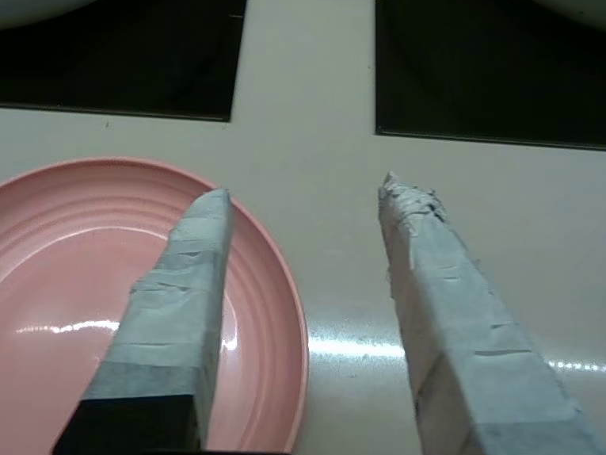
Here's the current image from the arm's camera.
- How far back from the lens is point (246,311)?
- roughly 24.1 cm
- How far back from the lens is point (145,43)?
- roughly 30.7 cm
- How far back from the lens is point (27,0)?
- roughly 27.7 cm
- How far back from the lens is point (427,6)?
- roughly 33.1 cm
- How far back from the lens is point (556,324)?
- roughly 25.4 cm
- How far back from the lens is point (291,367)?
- roughly 21.7 cm
